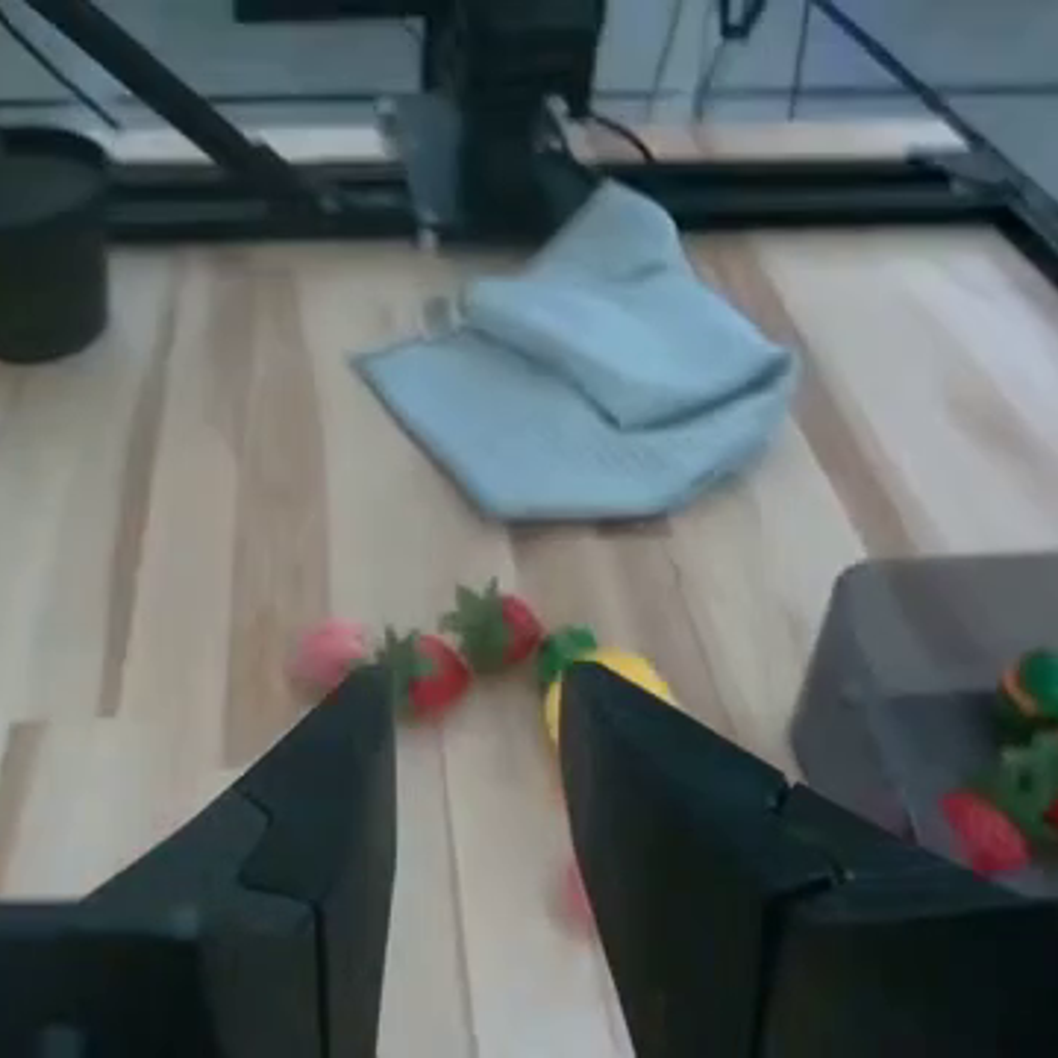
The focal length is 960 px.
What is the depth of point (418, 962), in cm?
33.2
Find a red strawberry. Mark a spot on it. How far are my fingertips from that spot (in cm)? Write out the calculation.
Where the fingertips would meet: at (482, 698), depth ~ 10.9 cm
Red strawberry: at (983, 839), depth ~ 32.9 cm
Ahead = object depth - fingertip depth = 32.9 - 10.9 = 22.0 cm
Right of the fingertips ~ 19.6 cm
Down from the fingertips ~ 8.7 cm
Total distance = sqrt(ahead**2 + right**2 + down**2) = sqrt(22.0**2 + 19.6**2 + 8.7**2) = 30.7 cm
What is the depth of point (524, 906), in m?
0.345
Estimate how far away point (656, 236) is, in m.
0.613
